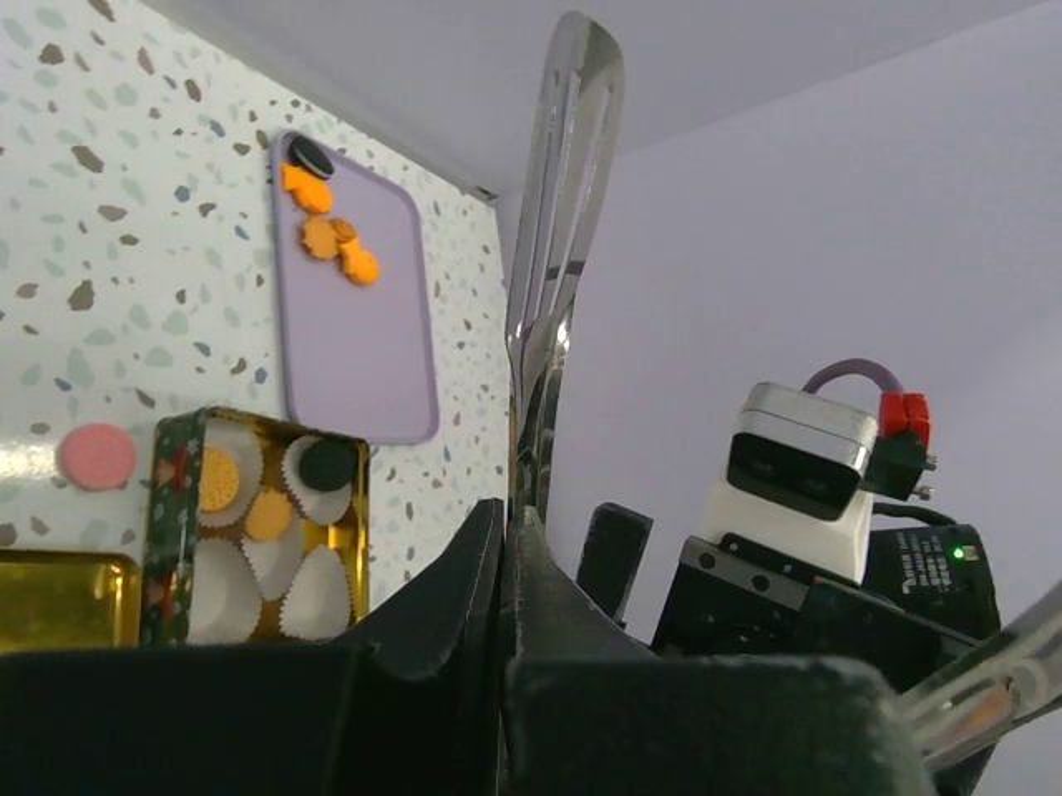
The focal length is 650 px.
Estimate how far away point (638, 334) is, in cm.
94.2
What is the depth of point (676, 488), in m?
0.912
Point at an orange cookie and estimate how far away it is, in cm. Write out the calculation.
Pixel: (271, 509)
Endpoints: (259, 541), (280, 493)
Apparent span = √((280 − 259)² + (541 − 493)²) = 52 px
Real span ≈ 4.2 cm
Depth = focal length × real span / apparent span = 650 × 4.2 / 52 = 52.5 cm
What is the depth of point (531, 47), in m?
0.661
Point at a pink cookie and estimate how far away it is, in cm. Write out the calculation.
Pixel: (97, 455)
Endpoints: (97, 423), (97, 490)
Apparent span = 490 − 423 = 67 px
Real span ≈ 4.4 cm
Depth = focal length × real span / apparent span = 650 × 4.4 / 67 = 42.7 cm
